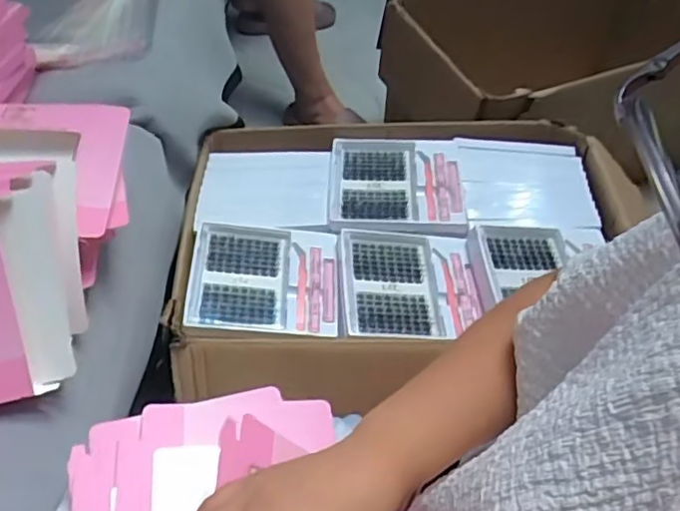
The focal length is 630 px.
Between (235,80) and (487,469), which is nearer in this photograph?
(487,469)

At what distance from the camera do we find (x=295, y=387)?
2.238 feet

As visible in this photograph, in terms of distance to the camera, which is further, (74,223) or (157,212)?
(157,212)

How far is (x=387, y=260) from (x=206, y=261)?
221 mm

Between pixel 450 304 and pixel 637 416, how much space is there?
48.3 cm

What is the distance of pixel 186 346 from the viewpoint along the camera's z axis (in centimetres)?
68.3

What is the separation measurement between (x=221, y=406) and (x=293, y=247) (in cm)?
29.4

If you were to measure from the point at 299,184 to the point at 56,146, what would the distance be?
0.321 metres

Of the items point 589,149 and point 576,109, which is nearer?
point 589,149

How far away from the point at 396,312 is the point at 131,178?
33.7 centimetres

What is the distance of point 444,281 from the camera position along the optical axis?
76.3 cm

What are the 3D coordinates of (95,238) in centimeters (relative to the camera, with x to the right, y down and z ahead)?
(-21.9, -1.6, 56.0)

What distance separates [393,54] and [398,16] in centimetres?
7.4

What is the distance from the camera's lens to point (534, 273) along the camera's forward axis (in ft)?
2.484

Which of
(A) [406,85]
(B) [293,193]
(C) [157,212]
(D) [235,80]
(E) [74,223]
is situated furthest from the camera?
(A) [406,85]

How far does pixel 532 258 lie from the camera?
30.24 inches

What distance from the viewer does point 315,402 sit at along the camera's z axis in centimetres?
54.9

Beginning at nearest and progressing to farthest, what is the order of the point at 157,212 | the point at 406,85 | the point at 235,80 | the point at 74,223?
the point at 74,223
the point at 157,212
the point at 235,80
the point at 406,85

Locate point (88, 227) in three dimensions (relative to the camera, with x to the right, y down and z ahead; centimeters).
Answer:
(-22.6, -2.5, 56.0)

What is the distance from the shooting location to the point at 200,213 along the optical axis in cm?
81.6

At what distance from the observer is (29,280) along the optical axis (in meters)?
0.517

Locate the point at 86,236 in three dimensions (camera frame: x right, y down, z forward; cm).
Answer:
(-22.6, -1.7, 55.7)

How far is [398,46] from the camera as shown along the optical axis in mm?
1116
